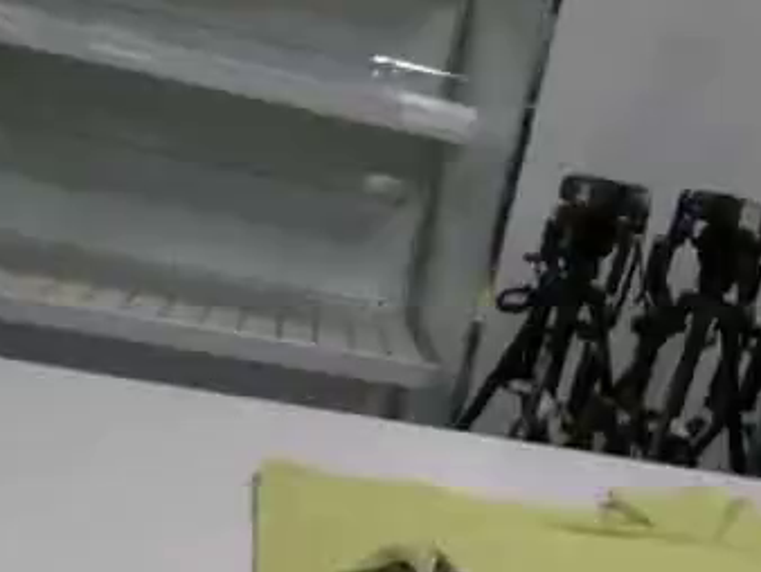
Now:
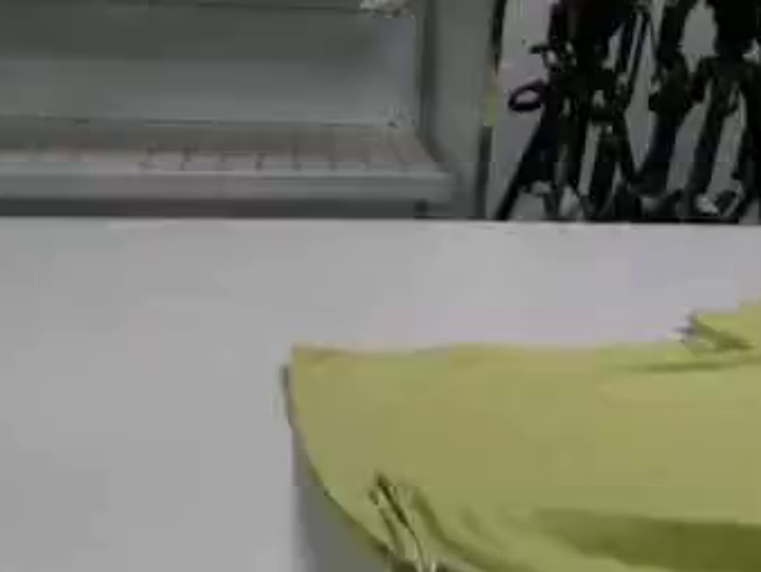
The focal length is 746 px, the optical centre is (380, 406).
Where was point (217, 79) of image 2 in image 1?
[216, 233]
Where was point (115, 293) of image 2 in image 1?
[48, 460]
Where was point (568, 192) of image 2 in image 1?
[546, 396]
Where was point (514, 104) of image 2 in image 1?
[502, 304]
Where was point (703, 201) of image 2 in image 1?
[676, 424]
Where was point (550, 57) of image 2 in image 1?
[542, 267]
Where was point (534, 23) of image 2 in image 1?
[531, 234]
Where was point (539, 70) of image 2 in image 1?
[529, 276]
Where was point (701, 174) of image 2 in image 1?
[676, 399]
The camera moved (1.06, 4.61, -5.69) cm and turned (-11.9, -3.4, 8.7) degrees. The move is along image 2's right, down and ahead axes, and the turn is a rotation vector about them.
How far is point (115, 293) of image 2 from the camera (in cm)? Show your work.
Match in image 1: (48, 460)
Lens distortion: small
Corrected for the turn = (48, 460) rotated by (11.9, 3.4, -8.7) degrees = (100, 351)
Shift in y = 351 − 293 = 58 px
Pixels from centre = 351 − 406 = -55 px
Depth = (focal length × move down − pixels from centre × move ahead) / shift = (746 × 4.61 − (-55) × (-5.69)) / 58 = (3439.06 − 312.95) / 58 = 3126.11 / 58 = 53.9 cm
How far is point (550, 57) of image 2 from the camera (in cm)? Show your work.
Match in image 1: (542, 267)
Lens distortion: small
Corrected for the turn = (542, 267) rotated by (11.9, 3.4, -8.7) degrees = (564, 66)
Shift in x = 564 − 550 = 14 px
Pixels from centre = 564 − 380 = 184 px
Depth = (focal length × move right − pixels from centre × move ahead) / shift = (746 × 1.06 − 184 × (-5.69)) / 14 = (790.76 − (-1046.96)) / 14 = 1837.72 / 14 = 131.3 cm
